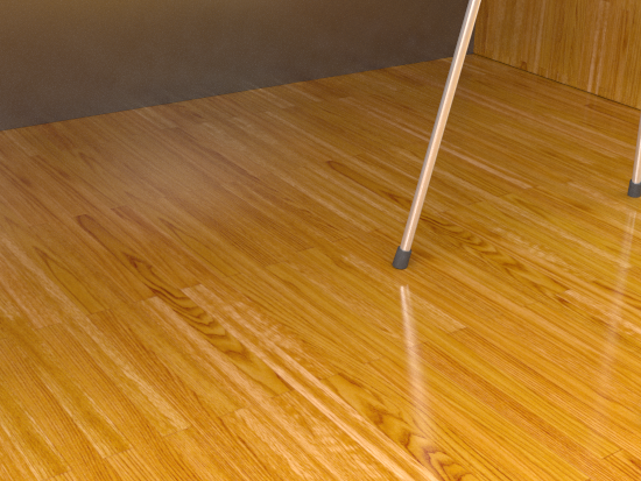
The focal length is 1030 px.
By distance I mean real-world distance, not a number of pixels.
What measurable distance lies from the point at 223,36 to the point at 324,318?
78cm

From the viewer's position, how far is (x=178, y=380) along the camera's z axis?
95cm

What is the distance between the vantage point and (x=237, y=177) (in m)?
1.40

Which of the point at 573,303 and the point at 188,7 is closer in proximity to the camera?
the point at 573,303

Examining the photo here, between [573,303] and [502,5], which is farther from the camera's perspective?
[502,5]

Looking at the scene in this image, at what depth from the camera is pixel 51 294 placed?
43.1 inches

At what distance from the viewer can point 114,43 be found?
159 centimetres

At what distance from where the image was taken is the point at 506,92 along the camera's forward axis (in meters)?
1.81

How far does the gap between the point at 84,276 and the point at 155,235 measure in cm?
12

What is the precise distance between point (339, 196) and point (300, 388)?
0.45 meters

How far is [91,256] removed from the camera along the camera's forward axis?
3.85ft

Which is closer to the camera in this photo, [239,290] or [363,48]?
[239,290]

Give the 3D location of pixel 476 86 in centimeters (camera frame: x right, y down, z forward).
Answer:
(28, -28, 183)

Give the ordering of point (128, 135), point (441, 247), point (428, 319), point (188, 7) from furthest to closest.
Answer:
point (188, 7)
point (128, 135)
point (441, 247)
point (428, 319)

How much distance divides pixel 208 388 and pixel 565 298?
1.35ft

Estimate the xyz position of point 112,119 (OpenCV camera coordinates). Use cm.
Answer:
(-32, -19, 161)

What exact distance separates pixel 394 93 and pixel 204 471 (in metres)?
1.06

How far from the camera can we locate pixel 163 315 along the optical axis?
1.06 m

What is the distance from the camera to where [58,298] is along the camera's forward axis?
1085mm

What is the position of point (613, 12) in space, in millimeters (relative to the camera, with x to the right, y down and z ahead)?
(500, -390, 1732)

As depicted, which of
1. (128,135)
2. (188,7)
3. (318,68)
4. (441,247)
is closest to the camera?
(441,247)

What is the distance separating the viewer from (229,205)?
4.32 feet

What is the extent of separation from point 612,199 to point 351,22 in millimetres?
666
